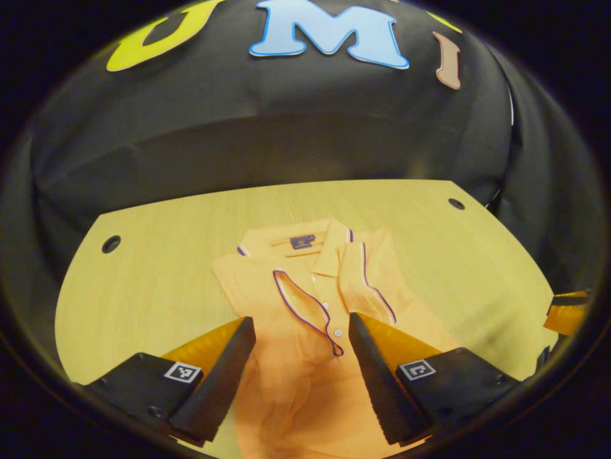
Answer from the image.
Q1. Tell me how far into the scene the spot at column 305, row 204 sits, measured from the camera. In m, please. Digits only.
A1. 0.450

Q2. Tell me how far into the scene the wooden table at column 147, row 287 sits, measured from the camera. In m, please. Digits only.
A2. 0.250

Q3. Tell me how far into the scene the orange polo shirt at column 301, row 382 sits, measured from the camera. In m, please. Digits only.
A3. 0.150

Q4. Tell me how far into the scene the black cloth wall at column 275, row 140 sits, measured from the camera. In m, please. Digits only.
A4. 0.442

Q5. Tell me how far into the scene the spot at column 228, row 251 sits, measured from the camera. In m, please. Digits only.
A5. 0.330

